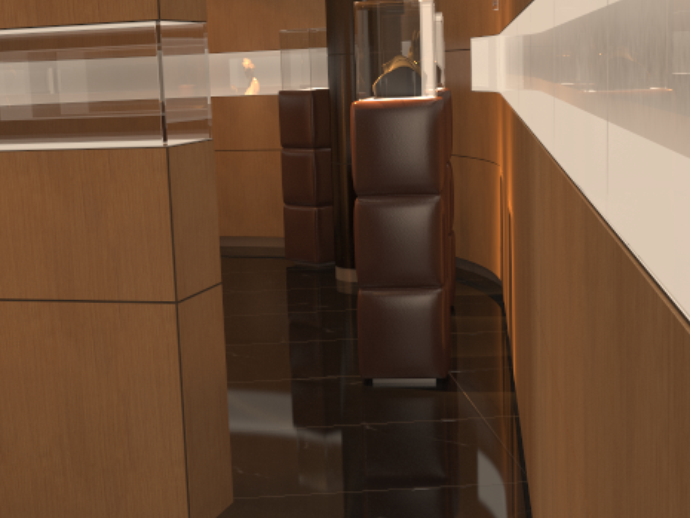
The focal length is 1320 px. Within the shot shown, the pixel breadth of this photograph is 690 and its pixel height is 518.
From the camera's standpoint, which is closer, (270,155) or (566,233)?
(566,233)

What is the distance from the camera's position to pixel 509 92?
686cm

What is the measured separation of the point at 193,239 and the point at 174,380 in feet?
1.60

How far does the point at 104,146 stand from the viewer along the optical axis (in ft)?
14.3

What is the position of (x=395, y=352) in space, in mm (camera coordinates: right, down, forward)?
(266, 496, 6969)

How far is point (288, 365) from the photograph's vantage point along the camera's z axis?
756 centimetres

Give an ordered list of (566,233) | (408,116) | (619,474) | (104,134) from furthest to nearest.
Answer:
(408,116) > (104,134) > (566,233) > (619,474)

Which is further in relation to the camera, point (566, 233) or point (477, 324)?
point (477, 324)

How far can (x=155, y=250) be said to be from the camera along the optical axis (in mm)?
4352

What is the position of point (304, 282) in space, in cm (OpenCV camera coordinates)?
(-32, 19, 1049)

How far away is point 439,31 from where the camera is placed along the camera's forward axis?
8.80 m

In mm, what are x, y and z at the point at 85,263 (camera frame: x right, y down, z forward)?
(-880, 15, 4429)

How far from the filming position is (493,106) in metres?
9.71

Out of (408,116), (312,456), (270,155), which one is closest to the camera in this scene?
(312,456)

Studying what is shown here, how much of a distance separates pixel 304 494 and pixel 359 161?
2.18 m

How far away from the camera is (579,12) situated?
2.33 metres

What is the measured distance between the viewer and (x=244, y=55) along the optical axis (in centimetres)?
1245

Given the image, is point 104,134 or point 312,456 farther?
point 312,456

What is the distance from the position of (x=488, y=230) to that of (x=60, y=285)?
598 cm

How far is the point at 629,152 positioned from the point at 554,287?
1.52m

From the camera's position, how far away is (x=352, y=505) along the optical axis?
5.10 m

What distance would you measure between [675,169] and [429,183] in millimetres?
5600

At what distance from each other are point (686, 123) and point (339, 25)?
30.1ft
